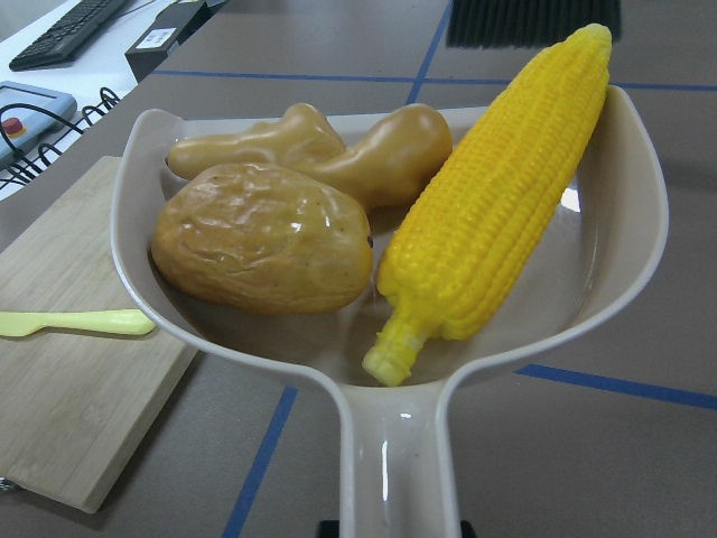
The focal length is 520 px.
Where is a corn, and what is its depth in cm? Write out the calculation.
Position in the image: (456, 254)
Opposite edges: (439, 171), (542, 235)
Apparent size = sqrt((542 - 439)**2 + (235 - 171)**2) = 121 px
True size ~ 4.2 cm
Depth = focal length * true size / apparent size = 520 * 4.2 / 121 = 18.0 cm
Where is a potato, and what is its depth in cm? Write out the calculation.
Position in the image: (254, 238)
Opposite edges: (160, 214), (371, 264)
Apparent size = sqrt((371 - 160)**2 + (264 - 214)**2) = 217 px
True size ~ 7.6 cm
Depth = focal length * true size / apparent size = 520 * 7.6 / 217 = 18.2 cm
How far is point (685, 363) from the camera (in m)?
0.34
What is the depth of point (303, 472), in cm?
32.5
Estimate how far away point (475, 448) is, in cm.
32.1
